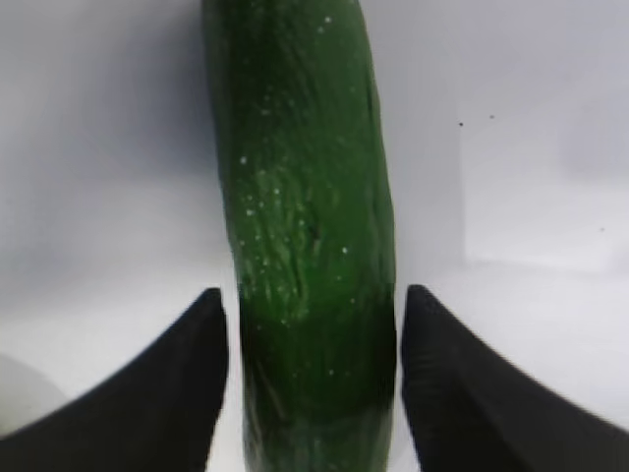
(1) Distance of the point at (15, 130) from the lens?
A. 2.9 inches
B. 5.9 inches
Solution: B.
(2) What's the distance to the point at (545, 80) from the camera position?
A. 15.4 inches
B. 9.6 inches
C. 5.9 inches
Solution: C.
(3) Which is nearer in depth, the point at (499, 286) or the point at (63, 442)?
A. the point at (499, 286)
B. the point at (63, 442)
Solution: B.
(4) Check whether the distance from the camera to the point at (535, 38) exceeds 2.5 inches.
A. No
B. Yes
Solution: B.
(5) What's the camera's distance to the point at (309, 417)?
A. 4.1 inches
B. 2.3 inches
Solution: A.
